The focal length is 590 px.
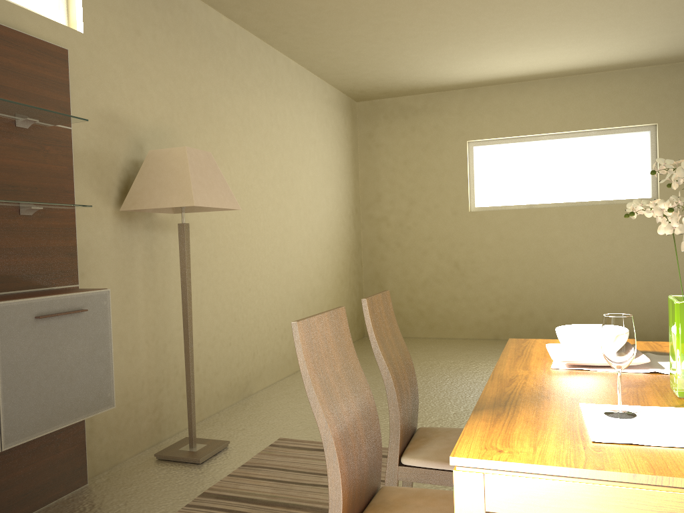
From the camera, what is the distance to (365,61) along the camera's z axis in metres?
5.83

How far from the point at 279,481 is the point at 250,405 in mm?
1542

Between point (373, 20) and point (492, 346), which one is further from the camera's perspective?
point (492, 346)

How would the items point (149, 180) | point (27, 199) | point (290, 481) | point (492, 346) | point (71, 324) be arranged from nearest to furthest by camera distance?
point (71, 324) → point (27, 199) → point (290, 481) → point (149, 180) → point (492, 346)

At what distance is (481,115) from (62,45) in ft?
16.5

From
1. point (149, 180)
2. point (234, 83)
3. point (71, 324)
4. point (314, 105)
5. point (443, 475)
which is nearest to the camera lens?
point (443, 475)

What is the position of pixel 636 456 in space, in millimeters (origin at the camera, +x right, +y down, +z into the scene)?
(556, 378, 1119)

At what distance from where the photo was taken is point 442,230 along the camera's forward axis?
7.20 m

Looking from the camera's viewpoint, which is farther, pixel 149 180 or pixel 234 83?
pixel 234 83

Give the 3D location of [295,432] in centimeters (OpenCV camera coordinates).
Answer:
(-30, 114, 383)

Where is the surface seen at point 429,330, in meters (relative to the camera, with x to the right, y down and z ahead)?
(1.08, 0.91, 7.30)

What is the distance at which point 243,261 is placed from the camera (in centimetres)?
474

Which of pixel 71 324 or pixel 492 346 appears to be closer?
pixel 71 324

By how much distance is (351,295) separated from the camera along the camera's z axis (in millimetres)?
7155

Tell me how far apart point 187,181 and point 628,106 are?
526 cm

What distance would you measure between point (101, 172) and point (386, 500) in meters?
2.48

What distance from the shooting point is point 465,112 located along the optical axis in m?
7.06

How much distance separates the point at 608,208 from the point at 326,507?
16.9 ft

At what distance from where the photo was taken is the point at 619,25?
509cm

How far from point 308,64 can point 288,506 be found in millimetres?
4387

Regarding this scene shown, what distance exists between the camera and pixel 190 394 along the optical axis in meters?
3.49

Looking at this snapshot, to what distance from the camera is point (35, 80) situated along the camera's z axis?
2.85 metres

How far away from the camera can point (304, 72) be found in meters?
5.98
